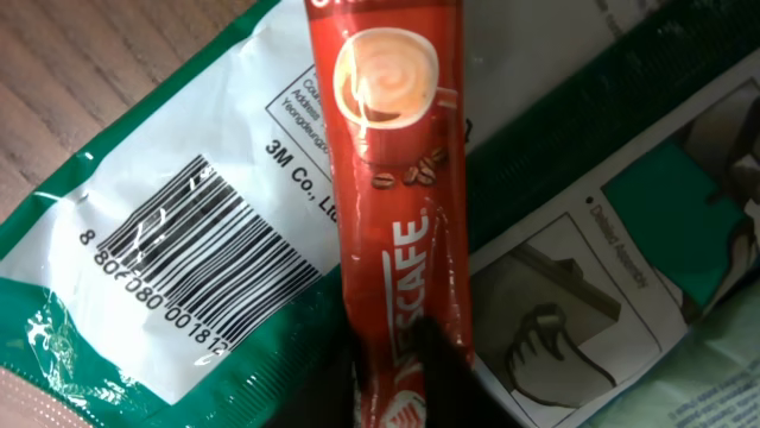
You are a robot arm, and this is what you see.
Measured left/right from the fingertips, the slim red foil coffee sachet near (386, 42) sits 0.002 m right.
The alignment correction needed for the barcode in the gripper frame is 0.037 m left and 0.032 m up.
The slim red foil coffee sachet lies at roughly 0.065 m from the camera.
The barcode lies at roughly 0.079 m from the camera.
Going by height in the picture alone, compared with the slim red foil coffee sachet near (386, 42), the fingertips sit lower.
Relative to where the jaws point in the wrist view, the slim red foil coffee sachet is 0.070 m up.
